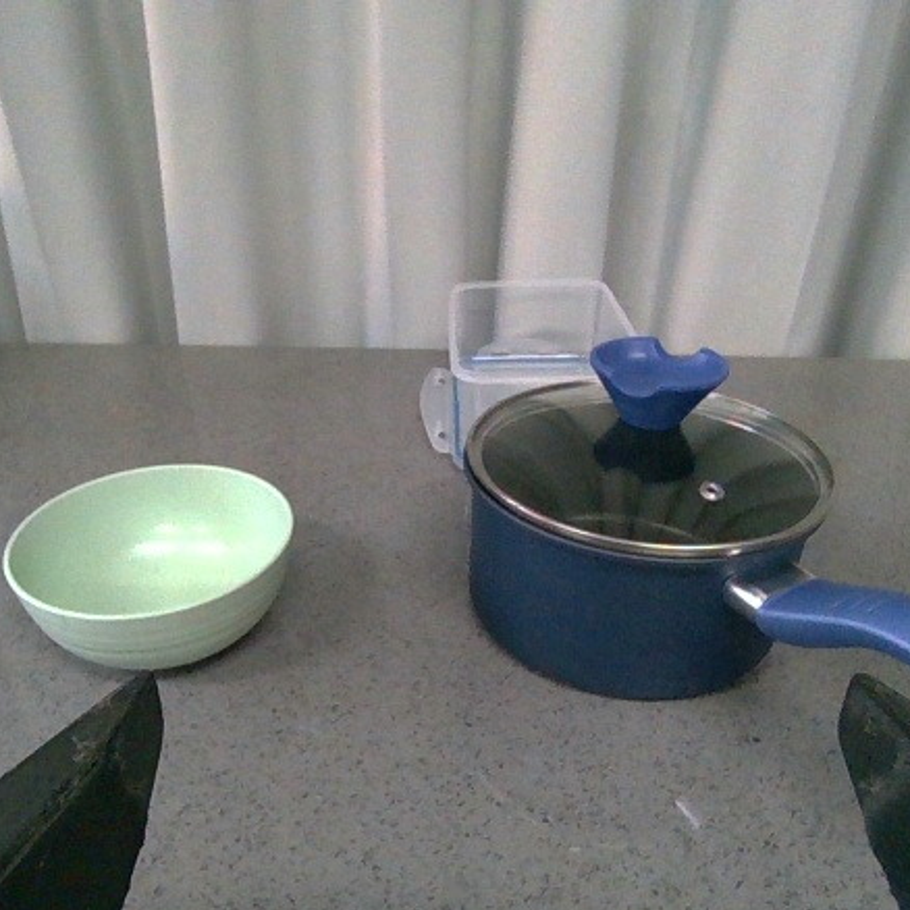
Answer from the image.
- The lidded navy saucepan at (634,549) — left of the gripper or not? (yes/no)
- no
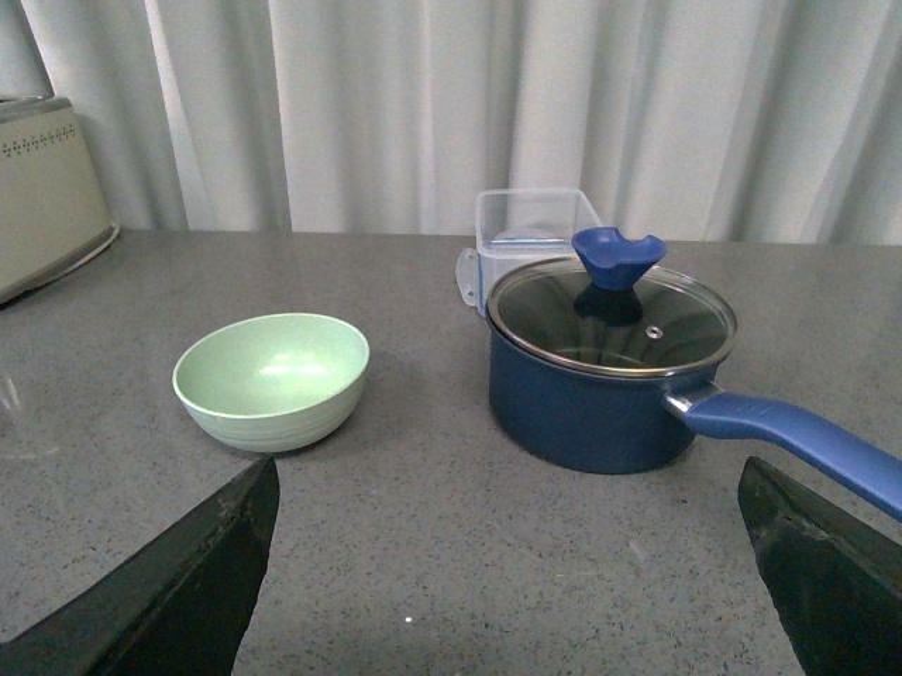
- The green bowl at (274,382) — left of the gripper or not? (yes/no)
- yes
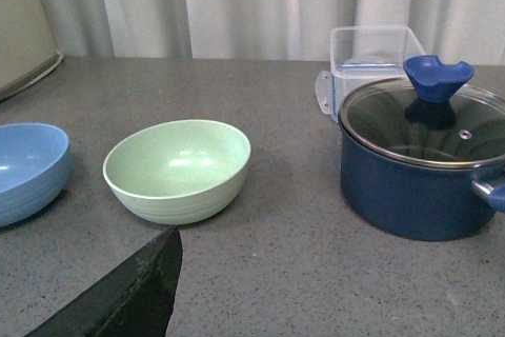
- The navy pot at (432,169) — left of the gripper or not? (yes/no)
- no
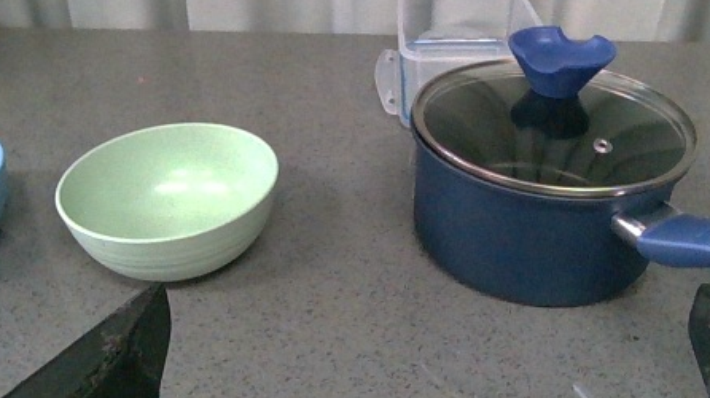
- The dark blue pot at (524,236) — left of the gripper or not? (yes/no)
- no
